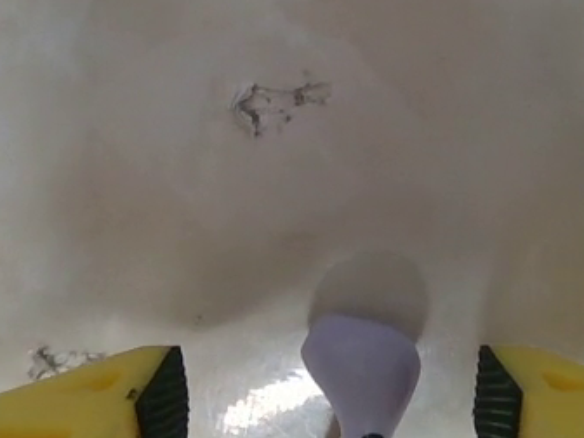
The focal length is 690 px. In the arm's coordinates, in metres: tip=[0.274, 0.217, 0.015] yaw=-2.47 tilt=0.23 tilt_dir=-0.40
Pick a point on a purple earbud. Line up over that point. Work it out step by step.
Purple earbud: pixel (360, 384)
Where the gripper would land: (333, 380)
Error right in the picture ~ 0.004 m
Error up in the picture ~ 0.000 m
Picture right, in the arm's axes = (cos(yaw), sin(yaw)) = (cos(-2.47), sin(-2.47)) = (-0.783, -0.622)
Picture up, in the arm's axes = (-sin(yaw), cos(yaw)) = (0.622, -0.783)
Move = error right * picture right + error up * picture up = 0.004 * (-0.783, -0.622) + 0.000 * (0.622, -0.783) = (-0.003, -0.002) m
New position = tip + move = (0.274, 0.217) + (-0.003, -0.002) = (0.271, 0.215) m
Length of the move = sqrt((-0.003)**2 + (-0.002)**2) = 0.004 m
Lined up before the move (within 0.02 m)? 0.004 < 0.02, so yes
